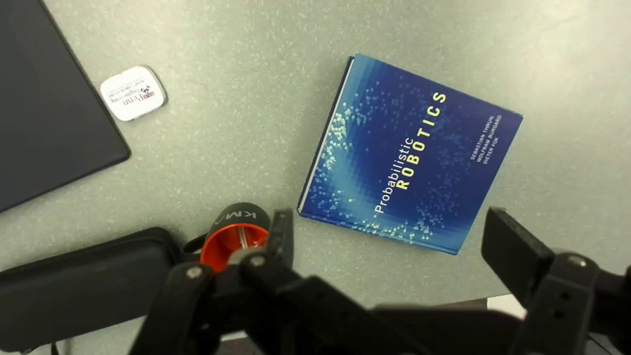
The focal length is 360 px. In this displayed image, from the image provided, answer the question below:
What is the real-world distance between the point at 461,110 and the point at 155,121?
1.210 feet

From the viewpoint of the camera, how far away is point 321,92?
1.470 ft

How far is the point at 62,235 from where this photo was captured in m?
0.456

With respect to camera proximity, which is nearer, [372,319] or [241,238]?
[372,319]

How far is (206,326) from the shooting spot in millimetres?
109

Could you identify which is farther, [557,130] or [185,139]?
[557,130]

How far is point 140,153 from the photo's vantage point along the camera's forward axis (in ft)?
1.440

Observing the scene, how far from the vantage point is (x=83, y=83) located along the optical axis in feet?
1.314

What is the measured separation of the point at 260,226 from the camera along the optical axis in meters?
0.402

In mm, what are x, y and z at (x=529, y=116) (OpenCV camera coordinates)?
(293, -87, 501)

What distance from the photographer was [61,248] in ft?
1.511

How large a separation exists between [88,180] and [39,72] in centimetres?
12.9

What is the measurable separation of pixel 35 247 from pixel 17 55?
0.231 metres

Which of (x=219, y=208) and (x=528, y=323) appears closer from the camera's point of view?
(x=528, y=323)

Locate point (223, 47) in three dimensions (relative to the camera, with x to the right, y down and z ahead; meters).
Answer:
(-0.108, -0.151, 0.416)

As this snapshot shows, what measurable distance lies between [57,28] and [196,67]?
14.4cm

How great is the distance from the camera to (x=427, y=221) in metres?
0.483

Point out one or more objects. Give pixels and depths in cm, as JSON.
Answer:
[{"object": "pen", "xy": [242, 236], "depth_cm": 44.9}]
